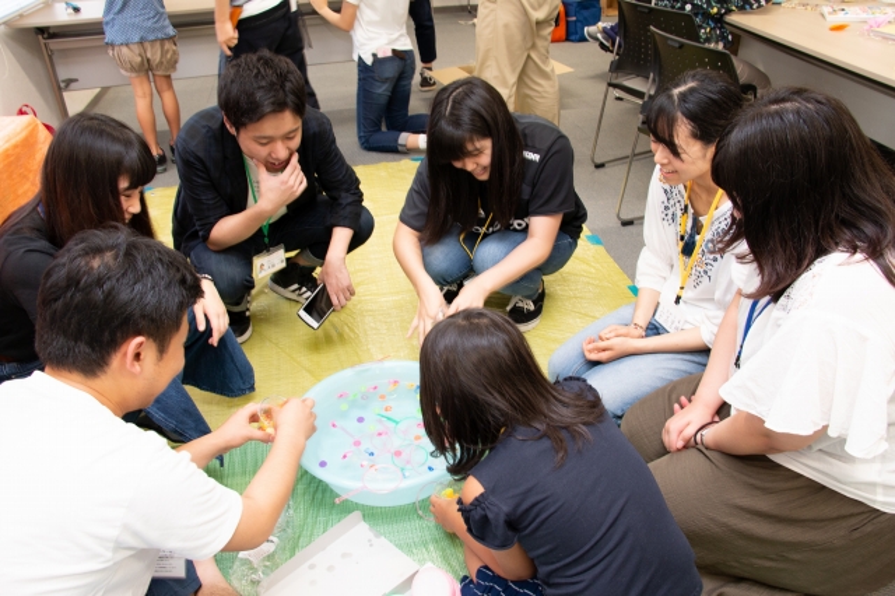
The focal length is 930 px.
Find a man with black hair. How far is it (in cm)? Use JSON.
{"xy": [266, 190], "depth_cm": 280.5}
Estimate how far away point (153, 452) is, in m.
1.804
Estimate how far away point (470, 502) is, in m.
1.978
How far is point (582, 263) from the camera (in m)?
3.469
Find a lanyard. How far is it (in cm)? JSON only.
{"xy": [698, 241], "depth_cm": 254.1}
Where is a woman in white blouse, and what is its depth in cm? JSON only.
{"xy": [669, 258], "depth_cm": 272.1}
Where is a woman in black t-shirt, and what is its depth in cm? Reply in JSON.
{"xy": [487, 209], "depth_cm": 296.1}
